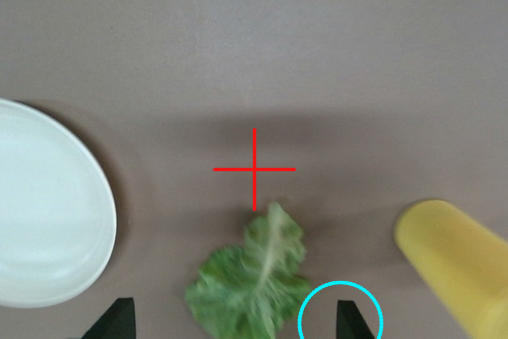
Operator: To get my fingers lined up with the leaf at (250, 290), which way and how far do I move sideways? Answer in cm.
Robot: 0.1 centimetres right or so.
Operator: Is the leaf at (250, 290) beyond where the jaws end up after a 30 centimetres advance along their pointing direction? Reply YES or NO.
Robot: NO.
